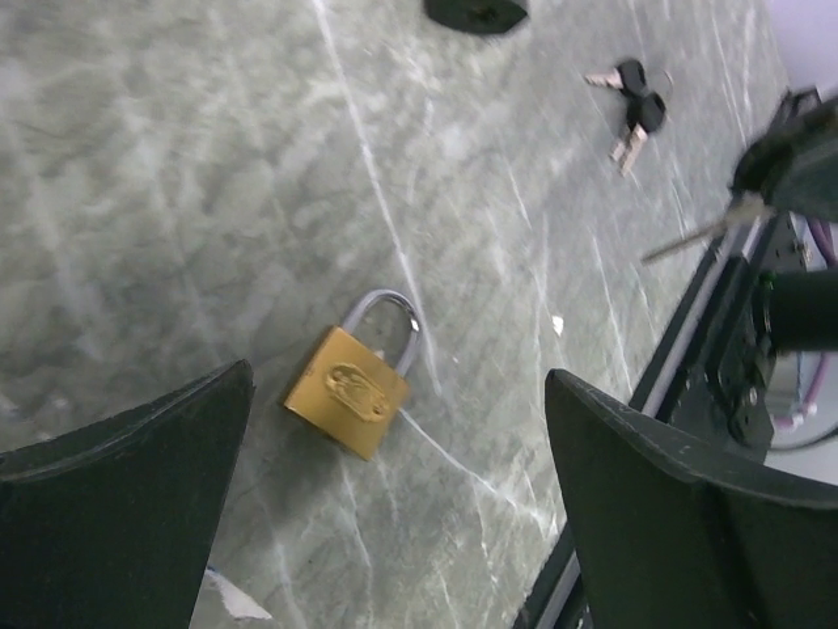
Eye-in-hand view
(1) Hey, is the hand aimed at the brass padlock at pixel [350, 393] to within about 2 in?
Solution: yes
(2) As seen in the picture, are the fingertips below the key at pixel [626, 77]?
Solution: Yes.
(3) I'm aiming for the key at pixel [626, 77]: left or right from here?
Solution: Right!
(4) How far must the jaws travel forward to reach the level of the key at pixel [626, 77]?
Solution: Approx. 22 cm.
